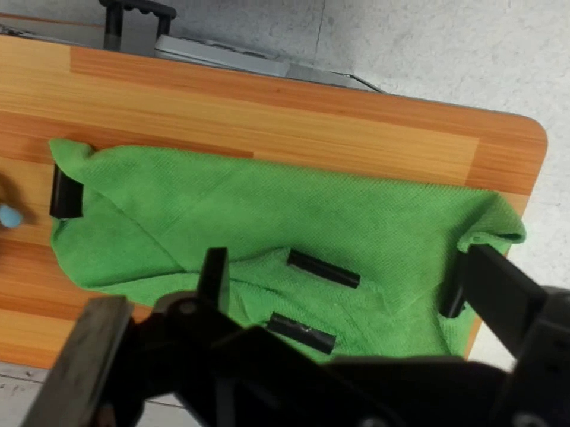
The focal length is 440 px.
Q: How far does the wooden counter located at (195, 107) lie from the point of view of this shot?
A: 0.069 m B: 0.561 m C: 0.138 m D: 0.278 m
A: D: 0.278 m
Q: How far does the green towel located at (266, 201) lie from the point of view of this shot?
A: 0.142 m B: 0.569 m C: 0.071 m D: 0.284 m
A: D: 0.284 m
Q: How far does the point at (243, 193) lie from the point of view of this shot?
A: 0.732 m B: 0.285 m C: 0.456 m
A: B: 0.285 m
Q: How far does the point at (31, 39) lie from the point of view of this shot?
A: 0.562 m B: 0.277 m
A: B: 0.277 m
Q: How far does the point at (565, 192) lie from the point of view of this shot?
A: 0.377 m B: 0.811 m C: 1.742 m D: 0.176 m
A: B: 0.811 m
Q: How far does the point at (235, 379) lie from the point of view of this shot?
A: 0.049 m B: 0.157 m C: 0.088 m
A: C: 0.088 m
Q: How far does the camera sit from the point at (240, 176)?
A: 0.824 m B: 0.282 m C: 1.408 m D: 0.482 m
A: B: 0.282 m
